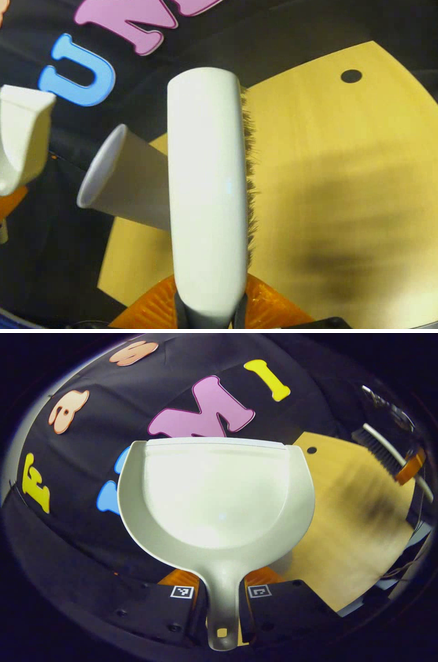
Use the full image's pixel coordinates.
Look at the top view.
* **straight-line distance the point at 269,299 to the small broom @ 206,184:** 7 cm
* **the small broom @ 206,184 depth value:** 9 cm
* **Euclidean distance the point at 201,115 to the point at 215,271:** 8 cm
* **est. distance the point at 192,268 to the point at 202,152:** 6 cm
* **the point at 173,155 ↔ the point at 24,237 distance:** 100 cm
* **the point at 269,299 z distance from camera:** 9 cm
